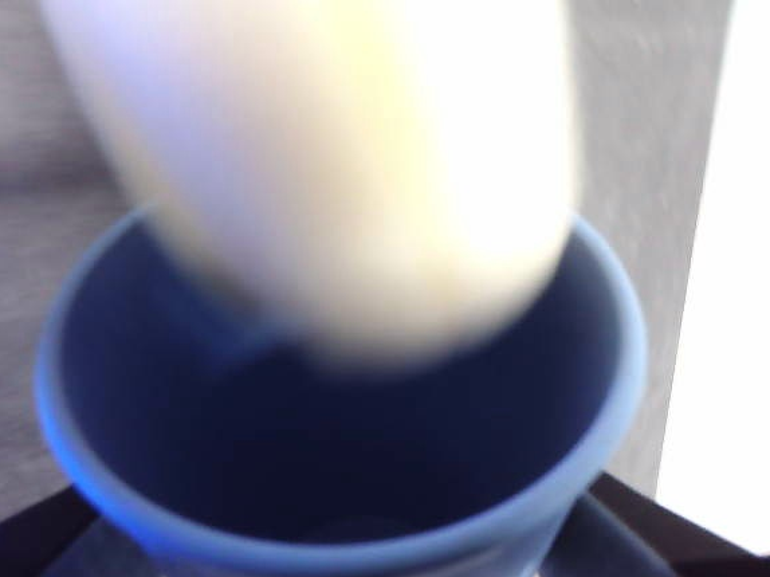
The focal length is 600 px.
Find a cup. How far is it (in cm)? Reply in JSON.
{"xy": [282, 486], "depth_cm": 14.5}
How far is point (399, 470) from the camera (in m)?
0.148
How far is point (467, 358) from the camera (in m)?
0.117
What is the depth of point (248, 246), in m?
0.117
